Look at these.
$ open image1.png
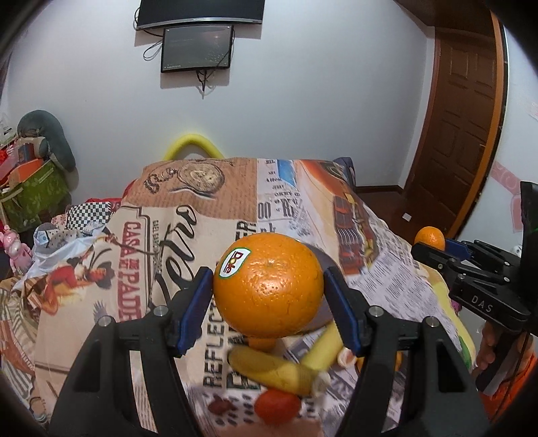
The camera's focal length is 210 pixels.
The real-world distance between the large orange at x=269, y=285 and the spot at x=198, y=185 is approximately 0.443 m.
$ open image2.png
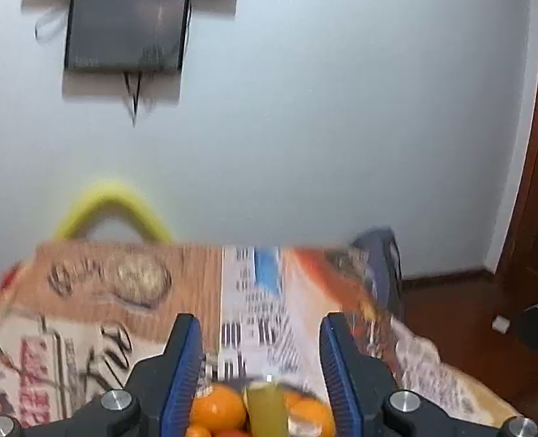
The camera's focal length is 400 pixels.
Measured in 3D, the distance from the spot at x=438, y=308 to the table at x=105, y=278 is 1.775 m.
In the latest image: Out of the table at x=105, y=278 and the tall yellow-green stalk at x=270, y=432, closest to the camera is the tall yellow-green stalk.
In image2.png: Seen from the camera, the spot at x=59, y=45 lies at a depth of 1.127 m.
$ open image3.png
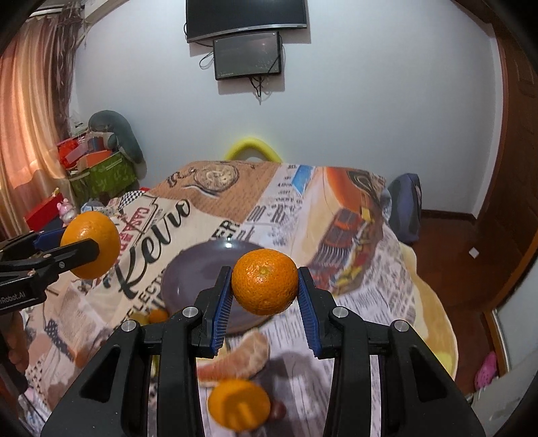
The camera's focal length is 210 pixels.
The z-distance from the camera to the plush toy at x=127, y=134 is 1.201 m.
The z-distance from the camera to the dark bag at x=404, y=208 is 1.089 m.
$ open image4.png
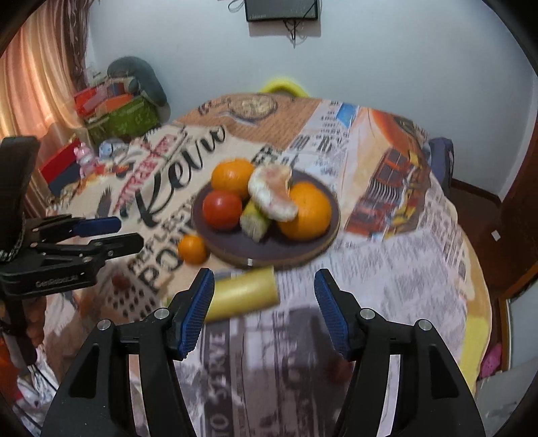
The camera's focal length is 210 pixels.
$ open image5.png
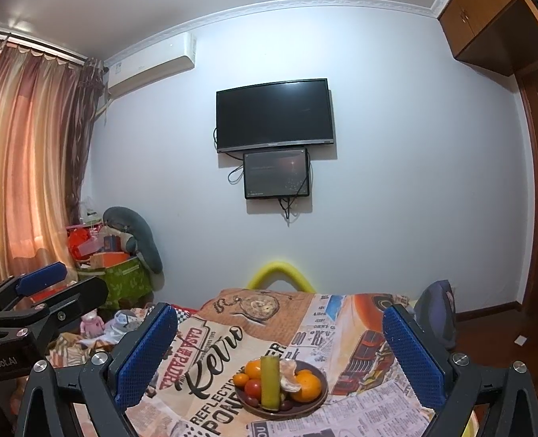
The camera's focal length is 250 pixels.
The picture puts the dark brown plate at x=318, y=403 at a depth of 0.358 m.
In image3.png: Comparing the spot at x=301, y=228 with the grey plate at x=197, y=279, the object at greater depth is the spot at x=301, y=228.
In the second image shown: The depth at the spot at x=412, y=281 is 2.038 m.
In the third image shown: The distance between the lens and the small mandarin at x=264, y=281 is 0.098 m.
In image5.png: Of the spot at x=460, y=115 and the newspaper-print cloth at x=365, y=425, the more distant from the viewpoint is the spot at x=460, y=115.
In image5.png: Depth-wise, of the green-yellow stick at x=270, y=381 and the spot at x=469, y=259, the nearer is the green-yellow stick at x=270, y=381.
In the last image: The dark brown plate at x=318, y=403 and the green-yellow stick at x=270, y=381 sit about 0.106 m from each other.
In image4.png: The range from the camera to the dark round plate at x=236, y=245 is 0.235 m.
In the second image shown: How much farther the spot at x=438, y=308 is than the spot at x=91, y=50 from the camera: 0.810 m.
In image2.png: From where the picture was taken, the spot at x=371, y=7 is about 1.451 m away.
